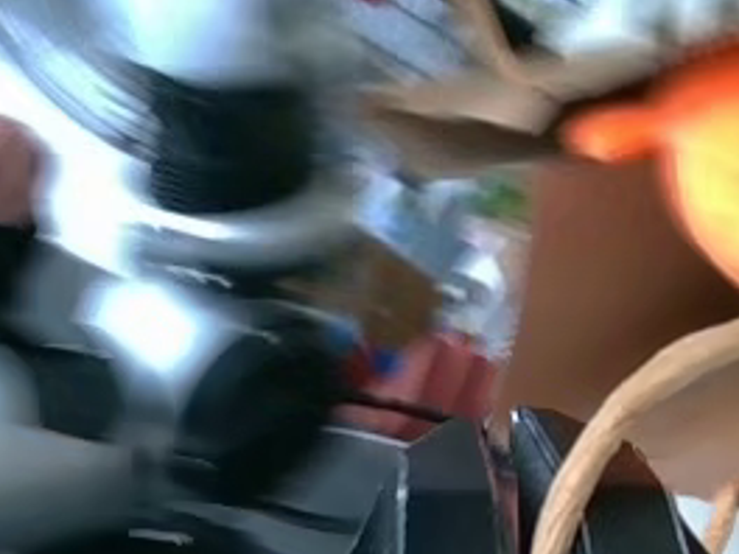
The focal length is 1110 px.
[request] Is the separation between pixel x=60, y=491 and the camera under 200 mm?
(a) Yes (b) No
[reply] (b) No
[request] In terms of distance from the camera, does pixel x=345, y=337 exceed pixel x=261, y=57?
(a) No (b) Yes
[reply] (b) Yes
[request] How far does pixel x=194, y=180 lie from the point of view of this shot?
(a) 221 mm (b) 312 mm
[reply] (b) 312 mm
[request] Is pixel x=194, y=74 or pixel x=390, y=516 the nearer one?
(a) pixel x=390, y=516 (b) pixel x=194, y=74
[reply] (a) pixel x=390, y=516
